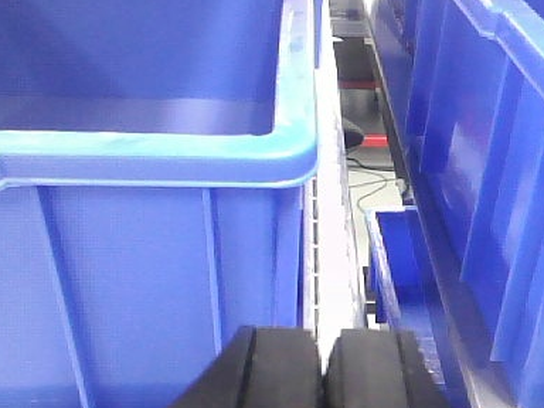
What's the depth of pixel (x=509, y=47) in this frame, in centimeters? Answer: 31.8
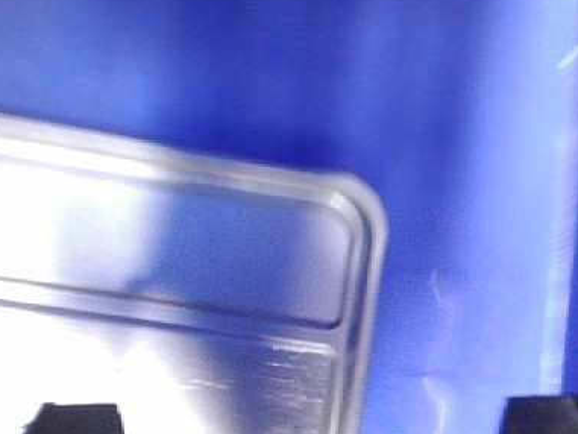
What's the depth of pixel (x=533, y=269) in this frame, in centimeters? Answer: 21.4
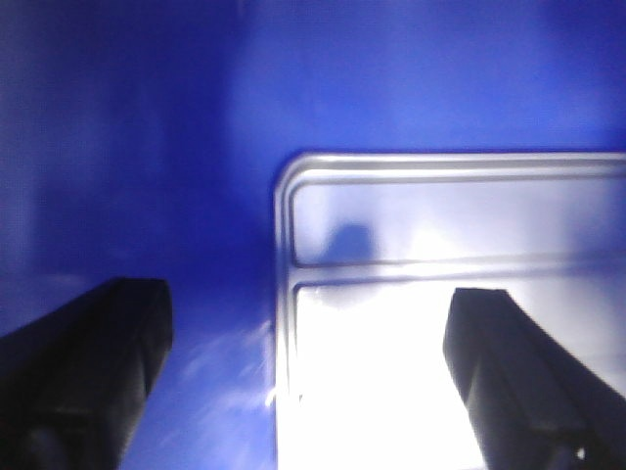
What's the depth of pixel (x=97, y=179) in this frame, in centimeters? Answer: 19.4
